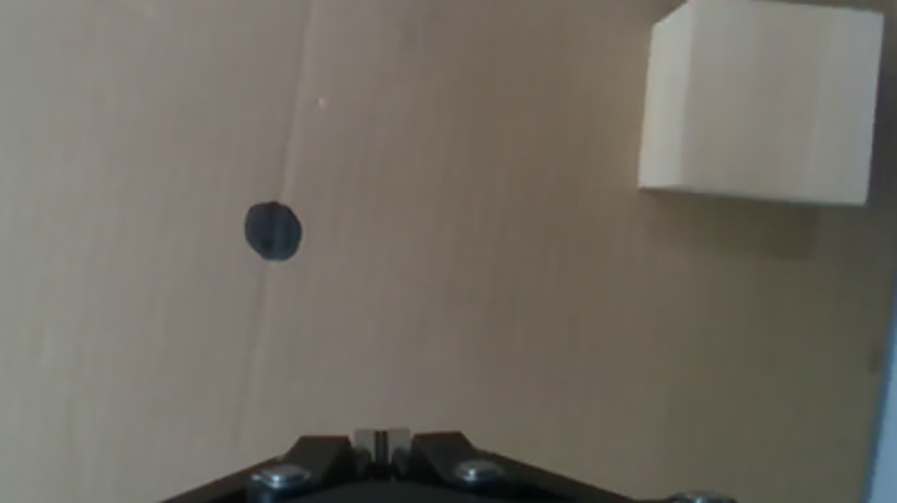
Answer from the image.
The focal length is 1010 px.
The width across the cube at column 763, row 102 works out to 7.6 cm.
The cube at column 763, row 102 sits 31.5 cm from the camera.
